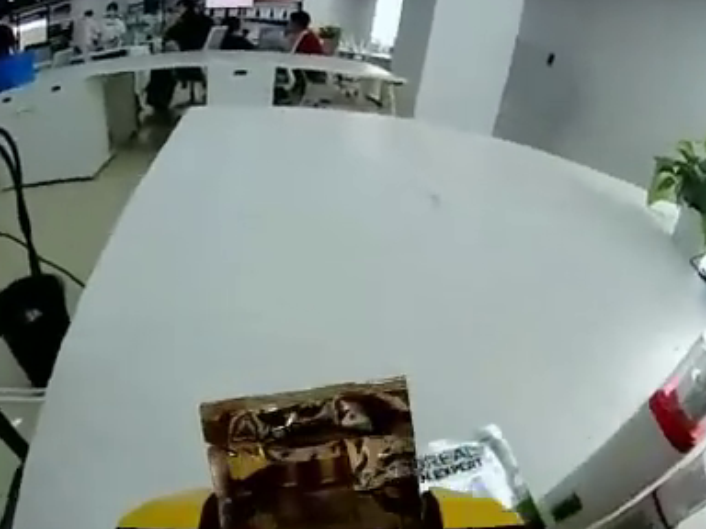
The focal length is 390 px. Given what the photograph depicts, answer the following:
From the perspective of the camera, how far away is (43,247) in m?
1.484

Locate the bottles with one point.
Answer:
(683, 403)

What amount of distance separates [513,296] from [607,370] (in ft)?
0.453

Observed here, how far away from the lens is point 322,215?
0.485 meters

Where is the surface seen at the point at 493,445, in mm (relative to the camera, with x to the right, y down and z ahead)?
(105, 127, 247)

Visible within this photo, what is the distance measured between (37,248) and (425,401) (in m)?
2.013

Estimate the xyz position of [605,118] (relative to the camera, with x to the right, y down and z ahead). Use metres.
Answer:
(1.850, -1.118, 2.256)

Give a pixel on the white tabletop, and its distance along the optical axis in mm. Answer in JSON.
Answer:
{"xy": [333, 256], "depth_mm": 412}

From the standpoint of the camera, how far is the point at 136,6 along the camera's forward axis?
12.556ft

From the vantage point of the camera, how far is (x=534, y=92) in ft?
9.330

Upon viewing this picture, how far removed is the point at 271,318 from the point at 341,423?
226 mm

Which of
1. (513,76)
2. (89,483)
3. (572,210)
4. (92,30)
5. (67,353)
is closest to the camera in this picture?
(89,483)

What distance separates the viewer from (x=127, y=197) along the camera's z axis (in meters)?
1.974

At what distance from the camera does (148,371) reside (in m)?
0.248

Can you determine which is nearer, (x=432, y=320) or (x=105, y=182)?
(x=432, y=320)

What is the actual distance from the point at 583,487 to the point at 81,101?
2717 millimetres

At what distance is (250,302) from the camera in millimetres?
330

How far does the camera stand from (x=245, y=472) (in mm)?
94

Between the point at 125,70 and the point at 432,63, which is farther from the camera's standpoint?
the point at 432,63
